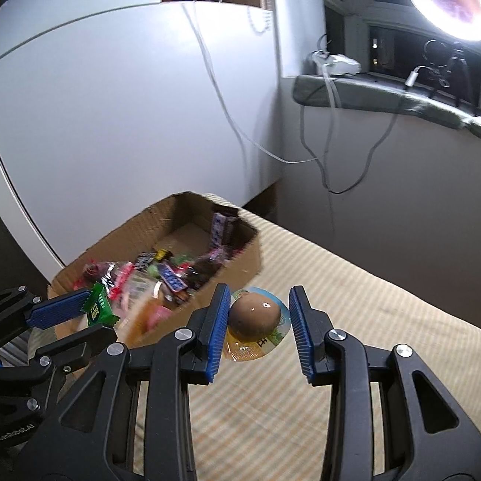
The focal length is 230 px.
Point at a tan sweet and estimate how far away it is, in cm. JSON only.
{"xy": [254, 316], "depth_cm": 10.4}
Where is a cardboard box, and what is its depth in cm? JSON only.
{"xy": [176, 224], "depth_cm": 34.5}
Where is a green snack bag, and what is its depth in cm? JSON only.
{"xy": [98, 309], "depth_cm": 10.8}
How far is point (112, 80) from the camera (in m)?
0.229
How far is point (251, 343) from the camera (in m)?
0.105
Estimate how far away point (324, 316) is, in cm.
9.0
